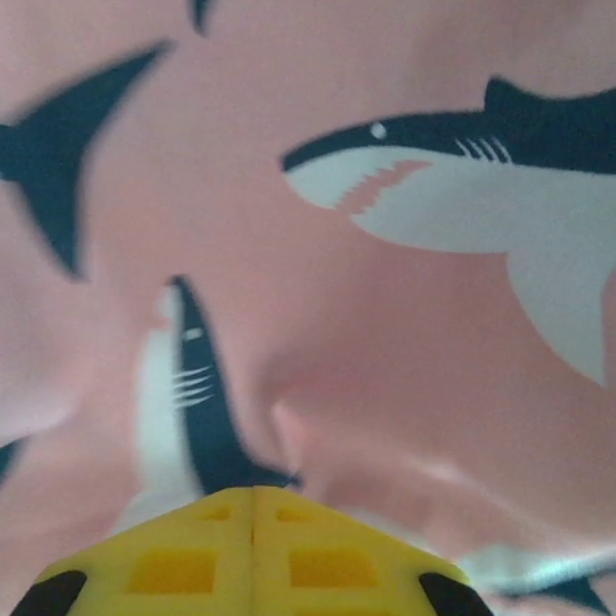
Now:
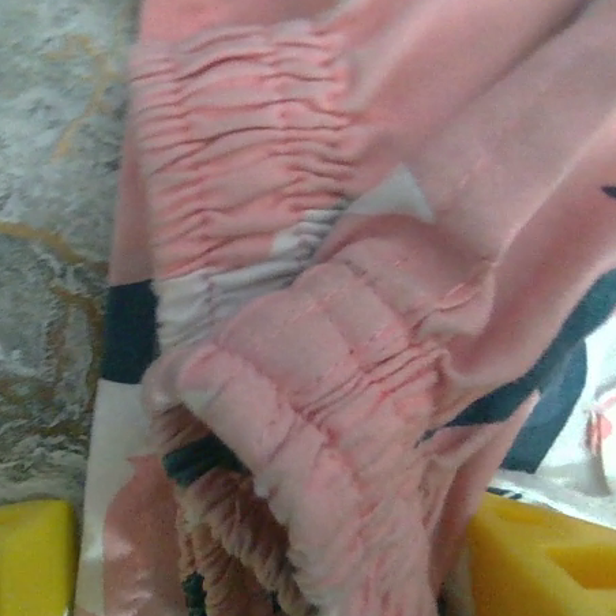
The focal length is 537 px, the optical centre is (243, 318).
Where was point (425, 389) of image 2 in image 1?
out of view
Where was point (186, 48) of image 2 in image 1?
out of view
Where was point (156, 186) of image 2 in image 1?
out of view
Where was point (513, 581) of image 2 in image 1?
on the gripper
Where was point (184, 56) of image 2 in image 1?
out of view
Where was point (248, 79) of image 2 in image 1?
out of view
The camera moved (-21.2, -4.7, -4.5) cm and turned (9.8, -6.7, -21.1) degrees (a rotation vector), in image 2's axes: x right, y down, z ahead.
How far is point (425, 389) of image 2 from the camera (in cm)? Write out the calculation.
Match in image 1: out of view, so can't triangulate
Depth by eye ≈ 6.9 cm
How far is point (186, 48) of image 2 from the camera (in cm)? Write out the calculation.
Match in image 1: out of view, so can't triangulate
Depth by eye ≈ 8.0 cm
